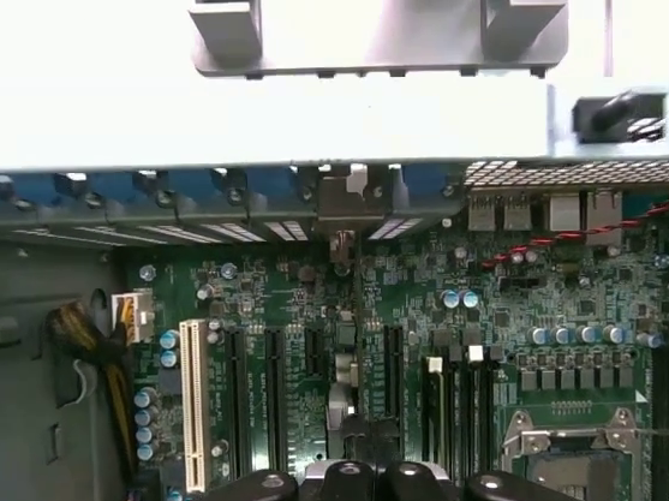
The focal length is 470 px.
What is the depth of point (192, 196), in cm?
12.9
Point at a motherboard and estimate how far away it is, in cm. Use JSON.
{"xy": [513, 363], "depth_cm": 25.0}
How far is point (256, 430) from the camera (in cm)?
24.7
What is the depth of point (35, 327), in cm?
17.8
